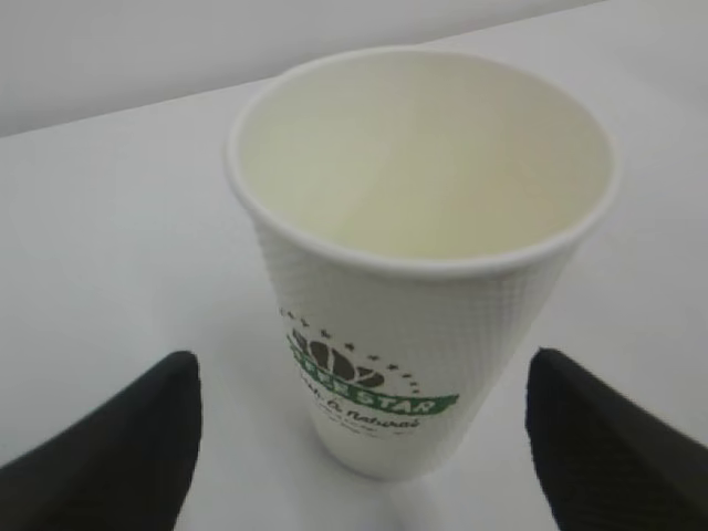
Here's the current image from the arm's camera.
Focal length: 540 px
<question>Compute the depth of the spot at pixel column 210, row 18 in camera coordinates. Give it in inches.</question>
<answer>14.3in.</answer>
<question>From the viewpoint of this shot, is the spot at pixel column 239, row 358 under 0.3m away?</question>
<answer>Yep.</answer>
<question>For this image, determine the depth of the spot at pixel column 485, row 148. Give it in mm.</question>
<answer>157mm.</answer>
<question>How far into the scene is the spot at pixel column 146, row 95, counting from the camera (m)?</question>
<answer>0.374m.</answer>
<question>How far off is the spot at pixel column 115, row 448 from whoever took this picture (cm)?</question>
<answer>7.7cm.</answer>
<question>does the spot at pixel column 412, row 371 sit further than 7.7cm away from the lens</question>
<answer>Yep.</answer>
